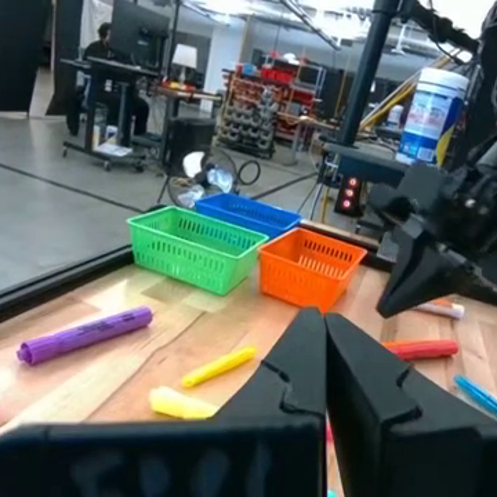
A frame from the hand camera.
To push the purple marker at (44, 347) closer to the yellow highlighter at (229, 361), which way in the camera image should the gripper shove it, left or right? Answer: right
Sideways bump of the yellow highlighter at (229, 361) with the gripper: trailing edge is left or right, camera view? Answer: right
